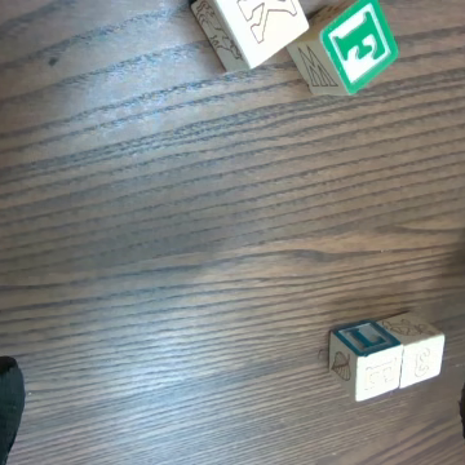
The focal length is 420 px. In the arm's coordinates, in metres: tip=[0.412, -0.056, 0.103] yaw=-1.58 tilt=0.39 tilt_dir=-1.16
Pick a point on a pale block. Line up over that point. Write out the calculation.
Pale block: at (345, 51)
Going straight down, the gripper lands at: (149, 238)
Offset right in the picture ≈ 0.076 m
Offset up in the picture ≈ 0.082 m
Picture right, in the arm's axes = (cos(yaw), sin(yaw)) = (cos(-1.58), sin(-1.58)) = (-0.009, -1.000)
Picture up, in the arm's axes = (-sin(yaw), cos(yaw)) = (1.000, -0.009)
Move = offset right × picture right + offset up × picture up = 0.076 × (-0.009, -1.000) + 0.082 × (1.000, -0.009) = (0.081, -0.077) m
Goal = tip + move = (0.412, -0.056) + (0.081, -0.077) = (0.493, -0.133) m
Distance to move = √(0.081² + (-0.077)²) = 0.112 m
Lined up before moving (within 0.02 m)? 0.112 ≥ 0.02, so no
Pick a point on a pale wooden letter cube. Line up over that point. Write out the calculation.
Pale wooden letter cube: at (366, 350)
Going straight down, the gripper lands at: (149, 238)
Offset right in the picture ≈ 0.111 m
Offset up in the picture ≈ -0.068 m
Picture right, in the arm's axes = (cos(yaw), sin(yaw)) = (cos(-1.58), sin(-1.58)) = (-0.009, -1.000)
Picture up, in the arm's axes = (-sin(yaw), cos(yaw)) = (1.000, -0.009)
Move = offset right × picture right + offset up × picture up = 0.111 × (-0.009, -1.000) + (-0.068) × (1.000, -0.009) = (-0.069, -0.110) m
Goal = tip + move = (0.412, -0.056) + (-0.069, -0.110) = (0.343, -0.166) m
Distance to move = √((-0.069)² + (-0.110)²) = 0.130 m
Lined up before moving (within 0.02 m)? 0.130 ≥ 0.02, so no
